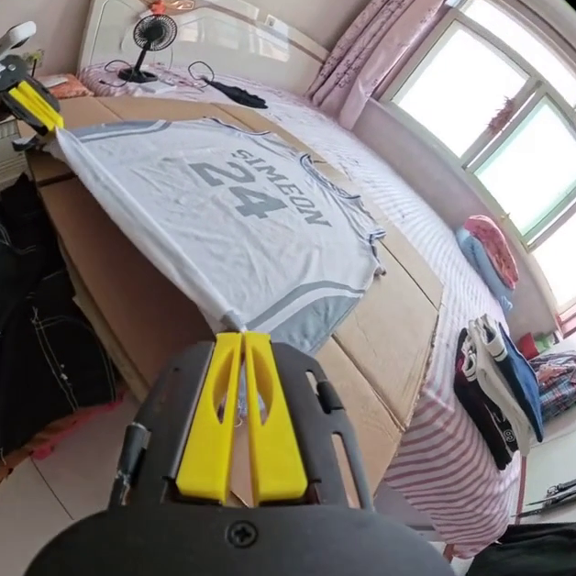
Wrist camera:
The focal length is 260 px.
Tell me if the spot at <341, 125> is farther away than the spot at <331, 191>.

yes

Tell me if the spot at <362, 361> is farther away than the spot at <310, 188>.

no

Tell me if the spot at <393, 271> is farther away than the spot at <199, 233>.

yes

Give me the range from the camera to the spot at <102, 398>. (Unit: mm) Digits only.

336

